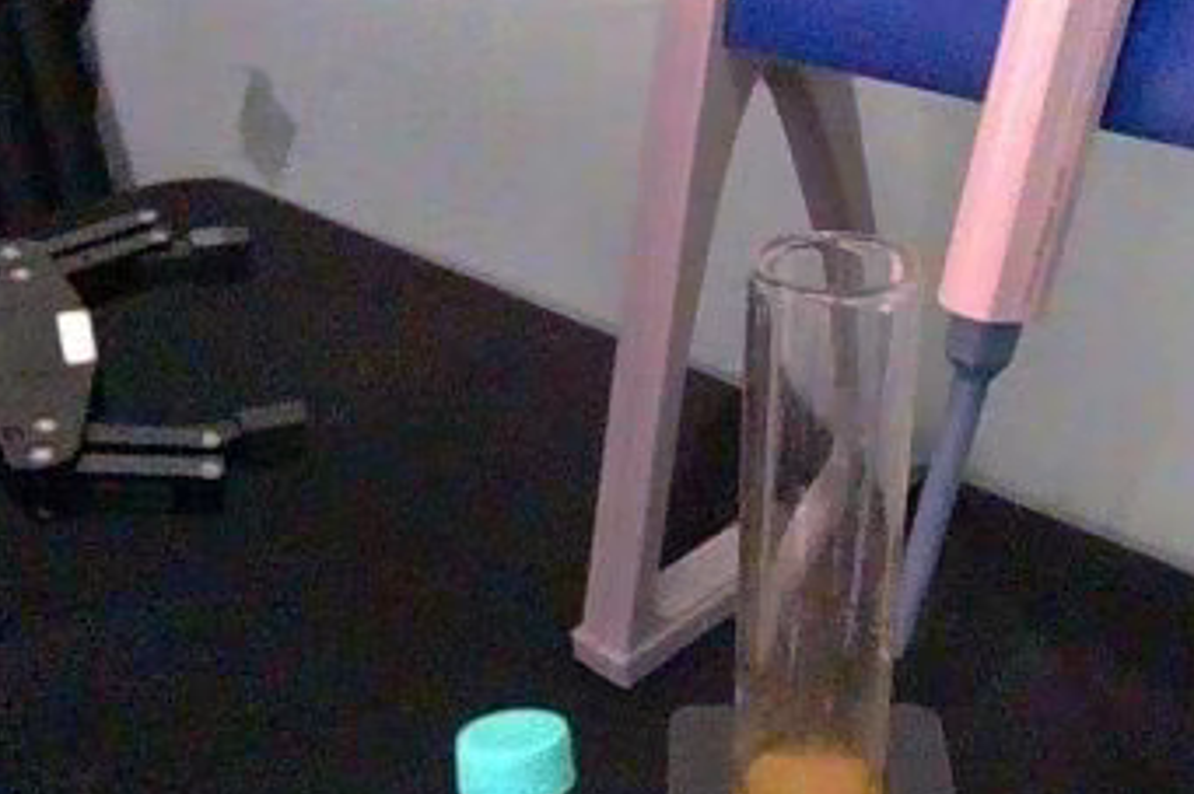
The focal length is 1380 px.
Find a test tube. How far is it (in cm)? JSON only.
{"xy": [831, 295], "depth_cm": 11.8}
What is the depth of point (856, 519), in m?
0.126
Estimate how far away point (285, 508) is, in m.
0.549
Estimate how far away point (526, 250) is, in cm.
71.6
